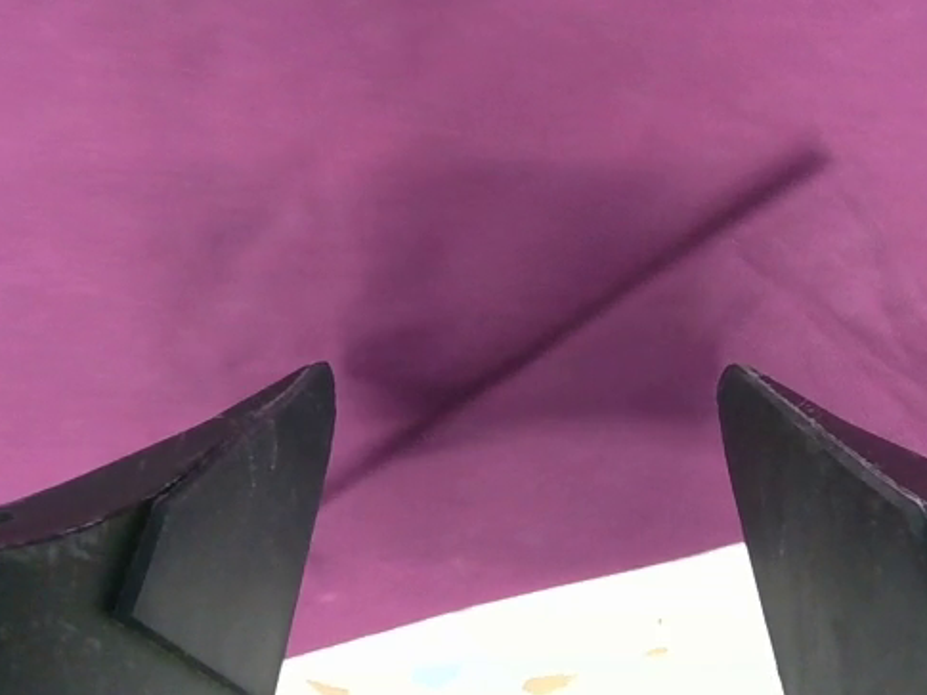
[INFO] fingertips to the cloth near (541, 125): 50 millimeters
